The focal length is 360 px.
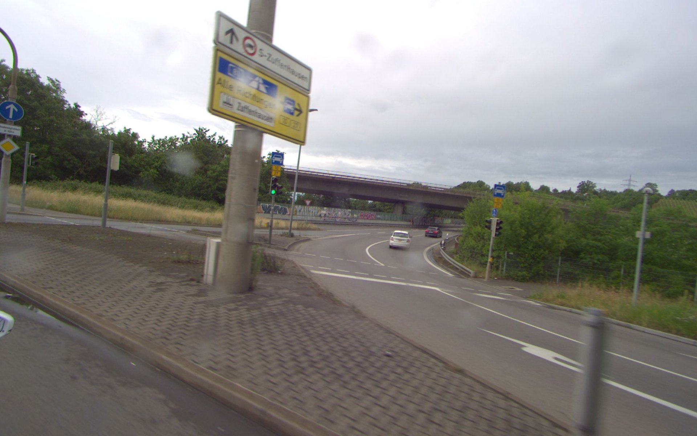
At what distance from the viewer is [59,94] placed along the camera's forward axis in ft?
147

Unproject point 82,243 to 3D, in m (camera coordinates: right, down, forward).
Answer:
(-6.99, 0.39, 9.36)

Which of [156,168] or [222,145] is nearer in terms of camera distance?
[156,168]

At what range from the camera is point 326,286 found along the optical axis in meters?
9.25

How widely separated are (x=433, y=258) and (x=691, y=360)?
64.5ft

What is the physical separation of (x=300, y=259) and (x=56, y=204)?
57.7 feet

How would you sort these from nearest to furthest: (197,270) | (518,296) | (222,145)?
(197,270) < (518,296) < (222,145)

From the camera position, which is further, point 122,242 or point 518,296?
point 518,296

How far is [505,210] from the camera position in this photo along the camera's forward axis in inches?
715

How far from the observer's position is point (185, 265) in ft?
27.4

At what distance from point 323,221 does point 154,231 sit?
41668 millimetres

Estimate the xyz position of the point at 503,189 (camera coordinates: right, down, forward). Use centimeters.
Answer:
(748, -182, 1749)

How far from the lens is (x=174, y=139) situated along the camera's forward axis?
6138cm

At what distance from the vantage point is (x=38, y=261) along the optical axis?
21.9 ft

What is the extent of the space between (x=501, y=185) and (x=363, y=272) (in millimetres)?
8755

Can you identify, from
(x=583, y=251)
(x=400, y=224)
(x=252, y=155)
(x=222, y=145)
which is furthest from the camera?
(x=400, y=224)

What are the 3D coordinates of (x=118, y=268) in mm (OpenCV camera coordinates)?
(-4576, 769, 7073)

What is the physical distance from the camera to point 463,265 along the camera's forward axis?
876 inches

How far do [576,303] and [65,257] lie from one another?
1478cm

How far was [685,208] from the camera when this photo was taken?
16154 mm

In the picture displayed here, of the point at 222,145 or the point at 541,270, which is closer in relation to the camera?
the point at 541,270

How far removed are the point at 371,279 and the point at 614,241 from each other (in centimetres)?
1305

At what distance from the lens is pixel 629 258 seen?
18.9 meters
